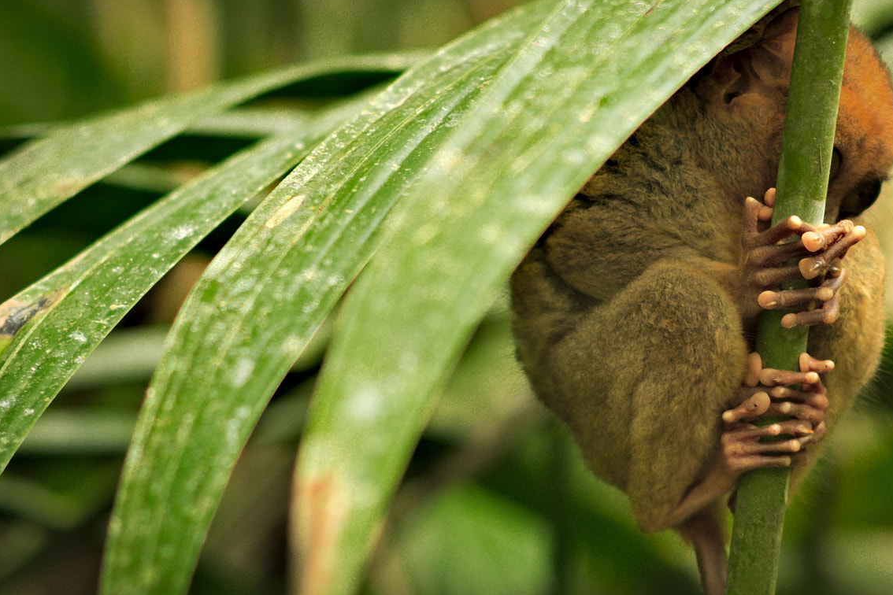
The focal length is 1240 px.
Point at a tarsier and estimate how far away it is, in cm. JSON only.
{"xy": [709, 285], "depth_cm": 23.7}
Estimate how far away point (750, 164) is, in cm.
25.5
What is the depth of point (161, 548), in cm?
13.2
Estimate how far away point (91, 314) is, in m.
0.167
